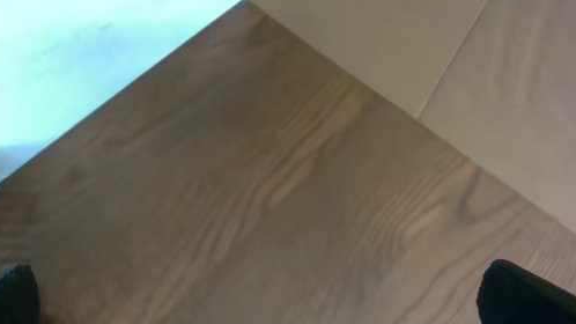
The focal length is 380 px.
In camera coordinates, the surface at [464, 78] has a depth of 51.0 cm.
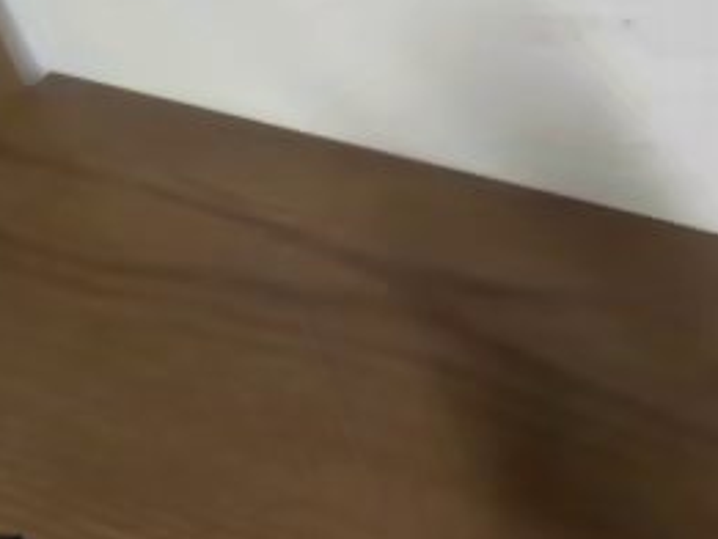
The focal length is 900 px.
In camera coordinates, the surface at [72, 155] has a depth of 63.5 cm.
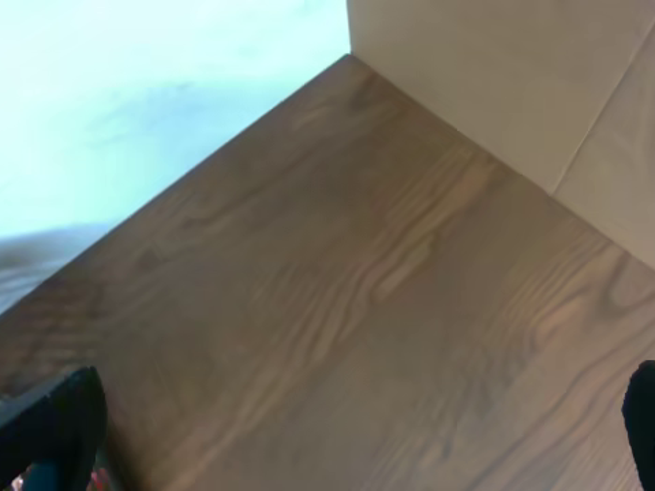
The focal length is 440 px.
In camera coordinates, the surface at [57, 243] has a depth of 62.7 cm.
